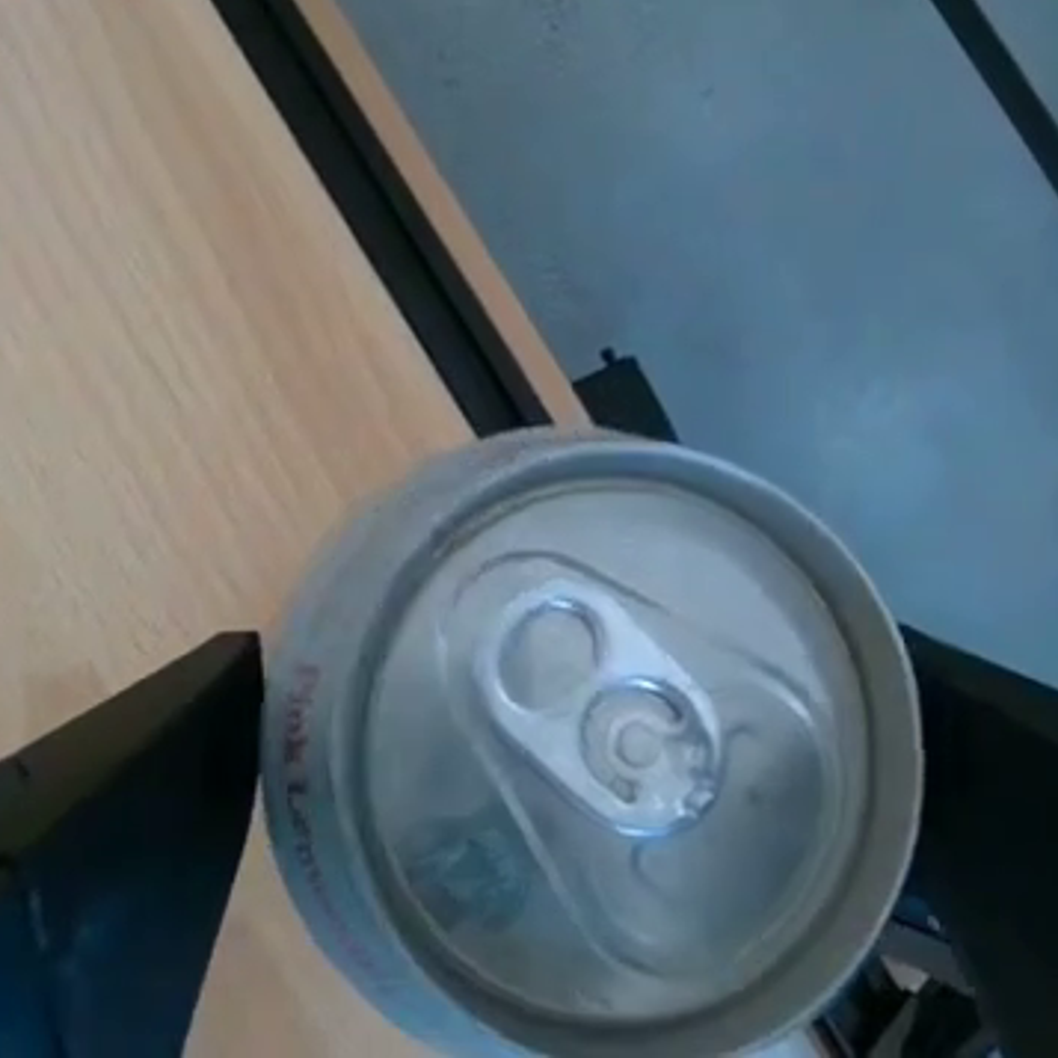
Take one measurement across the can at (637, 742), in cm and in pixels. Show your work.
Physical span ≈ 6.0 cm
Endpoints: (265, 742), (920, 742)
Span in the image = 920 - 265 = 655 px
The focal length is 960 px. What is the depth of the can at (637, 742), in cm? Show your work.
Distance = focal length * physical span / span in the image = 960 * 6.0 / 655 = 8.8 cm
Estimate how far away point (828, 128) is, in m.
1.219
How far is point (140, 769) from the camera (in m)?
0.074
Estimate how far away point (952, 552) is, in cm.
116.8
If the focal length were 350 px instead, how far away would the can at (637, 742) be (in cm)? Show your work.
Distance = focal length * physical span / span in the image = 350 * 6.0 / 655 = 3.2 cm
